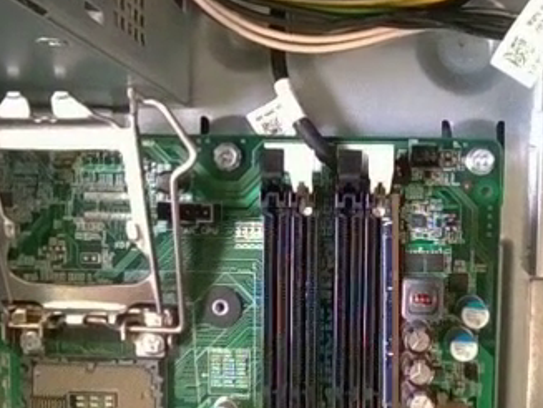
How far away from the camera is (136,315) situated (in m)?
0.190

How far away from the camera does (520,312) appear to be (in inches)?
7.50

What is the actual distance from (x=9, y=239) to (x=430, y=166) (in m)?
0.119

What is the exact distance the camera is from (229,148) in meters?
0.190

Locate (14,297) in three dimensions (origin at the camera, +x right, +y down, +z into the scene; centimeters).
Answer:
(-7.3, 2.7, 19.4)

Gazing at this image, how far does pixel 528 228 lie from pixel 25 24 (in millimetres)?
142

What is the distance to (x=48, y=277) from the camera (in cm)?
19.7

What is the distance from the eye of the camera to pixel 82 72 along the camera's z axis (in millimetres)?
152

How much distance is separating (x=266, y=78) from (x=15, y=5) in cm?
10.0

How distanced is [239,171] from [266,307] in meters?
0.040

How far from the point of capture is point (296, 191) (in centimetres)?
17.7

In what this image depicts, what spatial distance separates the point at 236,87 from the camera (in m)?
0.202

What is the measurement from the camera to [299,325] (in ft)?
0.603

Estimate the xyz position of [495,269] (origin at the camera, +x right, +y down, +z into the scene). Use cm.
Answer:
(6.4, 1.9, 18.2)

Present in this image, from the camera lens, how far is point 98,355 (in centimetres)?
19.5

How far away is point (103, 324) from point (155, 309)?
0.015m

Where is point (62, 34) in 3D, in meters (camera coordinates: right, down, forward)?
(-0.037, -0.030, 0.124)

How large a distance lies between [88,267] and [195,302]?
3.3cm
